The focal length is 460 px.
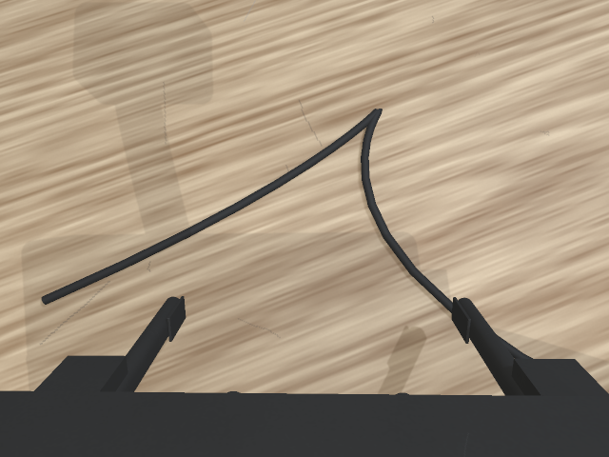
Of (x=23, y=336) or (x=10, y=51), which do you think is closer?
(x=23, y=336)

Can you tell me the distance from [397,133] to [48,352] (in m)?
0.18

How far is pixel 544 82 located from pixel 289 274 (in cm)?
15.6

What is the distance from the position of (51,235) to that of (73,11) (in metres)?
0.12

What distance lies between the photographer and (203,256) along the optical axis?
8.05 inches

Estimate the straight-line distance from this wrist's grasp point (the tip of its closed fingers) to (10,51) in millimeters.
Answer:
197

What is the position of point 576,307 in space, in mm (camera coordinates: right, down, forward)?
(117, 34, 200)

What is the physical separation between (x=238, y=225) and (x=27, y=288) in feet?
0.31

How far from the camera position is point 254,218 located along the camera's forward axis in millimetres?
209

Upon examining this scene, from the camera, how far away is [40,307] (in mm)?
199

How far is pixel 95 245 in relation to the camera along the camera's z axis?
0.674ft

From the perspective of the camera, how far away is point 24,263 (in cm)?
20.3

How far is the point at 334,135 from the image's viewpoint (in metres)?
0.22

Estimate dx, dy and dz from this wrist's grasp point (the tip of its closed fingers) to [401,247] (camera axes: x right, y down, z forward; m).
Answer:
(0.038, -0.022, 0.028)

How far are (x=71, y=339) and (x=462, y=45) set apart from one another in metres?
0.23

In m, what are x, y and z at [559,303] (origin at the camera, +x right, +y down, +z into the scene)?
(0.110, 0.032, 0.200)

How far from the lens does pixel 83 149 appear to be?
0.22m

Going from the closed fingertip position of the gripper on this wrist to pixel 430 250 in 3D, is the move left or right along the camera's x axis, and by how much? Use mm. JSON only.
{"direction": "right", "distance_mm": 51}

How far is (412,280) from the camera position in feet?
0.66

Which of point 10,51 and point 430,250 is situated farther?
point 10,51

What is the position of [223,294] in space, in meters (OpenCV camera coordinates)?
(-0.035, 0.028, 0.200)

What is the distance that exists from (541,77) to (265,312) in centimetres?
17.5

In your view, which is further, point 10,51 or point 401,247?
point 10,51

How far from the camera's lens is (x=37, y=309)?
0.651 feet
